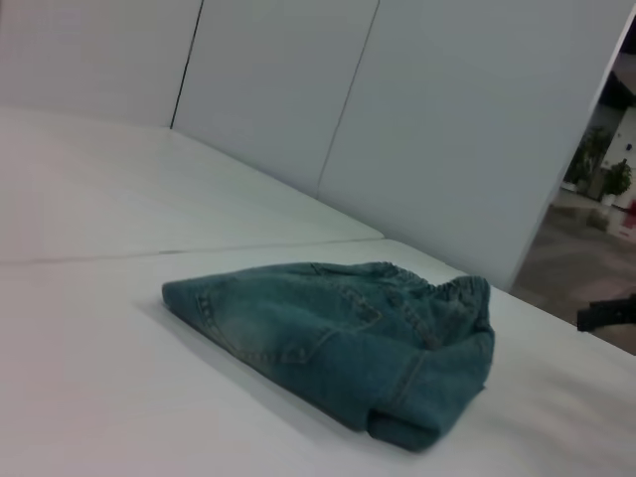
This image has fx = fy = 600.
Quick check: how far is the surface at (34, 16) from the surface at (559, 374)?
Roughly 95.2 cm
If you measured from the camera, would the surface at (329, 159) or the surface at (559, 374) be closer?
The surface at (559, 374)
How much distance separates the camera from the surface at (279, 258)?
Roughly 71.8 cm
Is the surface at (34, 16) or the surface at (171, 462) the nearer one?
The surface at (171, 462)
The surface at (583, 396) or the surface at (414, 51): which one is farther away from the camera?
The surface at (414, 51)
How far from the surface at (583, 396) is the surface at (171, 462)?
Roughly 44.5 cm
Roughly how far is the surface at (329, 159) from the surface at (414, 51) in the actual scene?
Roughly 24.0 cm
